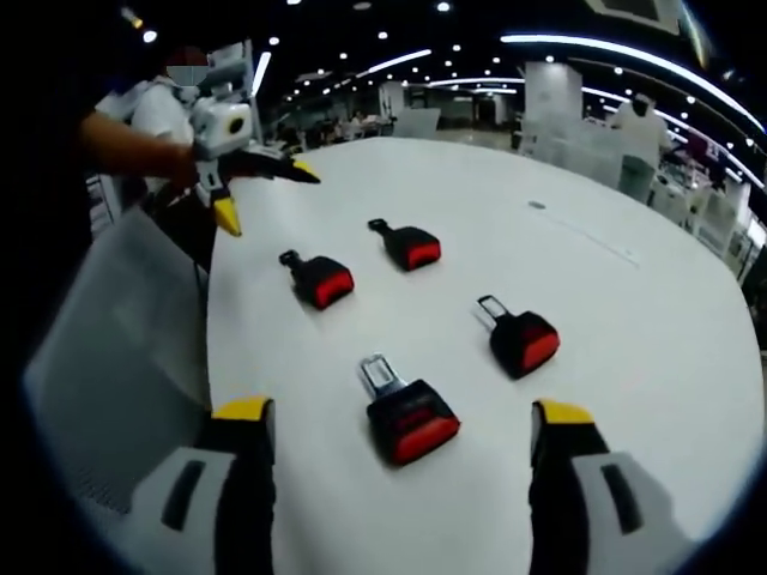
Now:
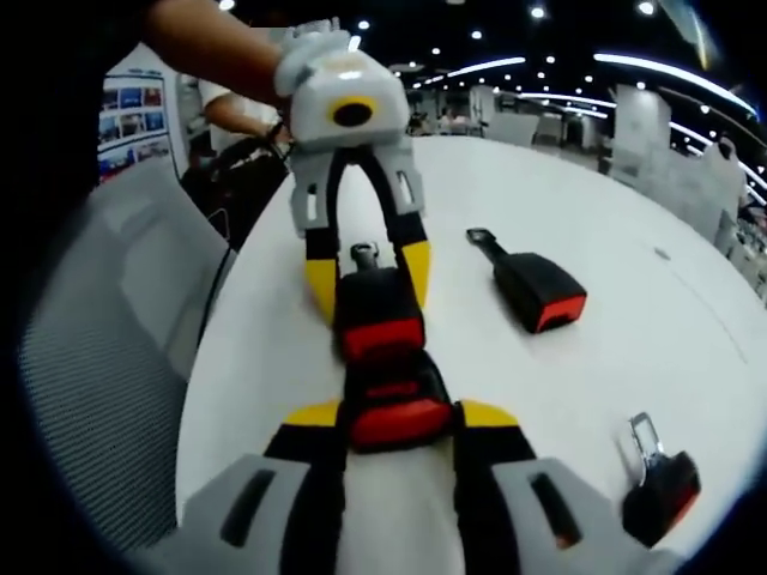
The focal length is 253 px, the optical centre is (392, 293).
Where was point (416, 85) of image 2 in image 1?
[325, 91]
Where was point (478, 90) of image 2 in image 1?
[387, 87]
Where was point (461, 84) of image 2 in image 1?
[370, 83]
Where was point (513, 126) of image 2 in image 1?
[419, 117]
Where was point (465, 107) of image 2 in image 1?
[375, 105]
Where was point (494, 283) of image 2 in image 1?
[384, 249]
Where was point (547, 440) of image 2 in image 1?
[423, 319]
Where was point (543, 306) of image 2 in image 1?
[408, 252]
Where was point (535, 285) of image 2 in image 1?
[404, 242]
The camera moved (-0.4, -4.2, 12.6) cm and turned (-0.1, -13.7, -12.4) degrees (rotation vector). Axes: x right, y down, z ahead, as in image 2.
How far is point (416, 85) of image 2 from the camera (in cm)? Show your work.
In image 1: (325, 91)
Lens distortion: too large to triangulate
Estimated depth ~ 465.6 cm
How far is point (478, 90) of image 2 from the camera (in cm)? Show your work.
In image 1: (387, 87)
Lens distortion: too large to triangulate
Estimated depth ~ 434.0 cm
